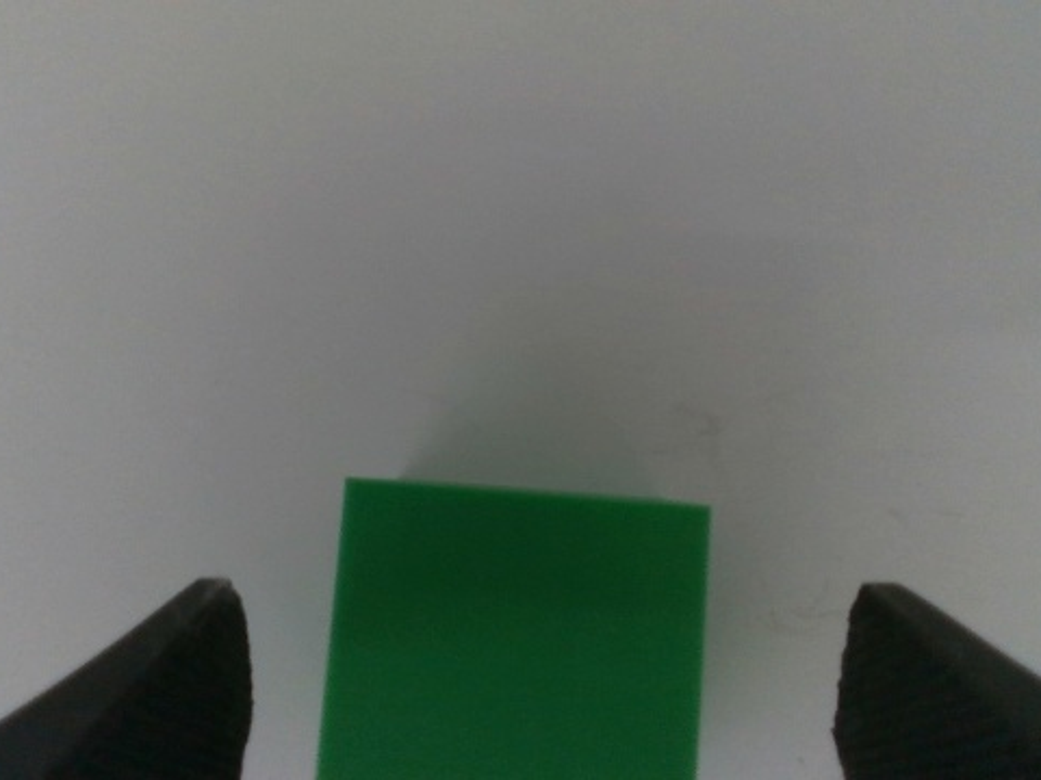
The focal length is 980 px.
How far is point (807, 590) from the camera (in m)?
0.173
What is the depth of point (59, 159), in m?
0.181
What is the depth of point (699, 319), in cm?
17.7
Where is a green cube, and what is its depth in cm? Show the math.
Pixel: (521, 629)
Edge pixels: (333, 628), (703, 652)
Size in pixels = √((703 - 333)² + (652 - 628)²) = 371 px
Real size ≈ 5.4 cm
Depth = focal length · real size / size in pixels = 980 · 5.4 / 371 = 14.3 cm
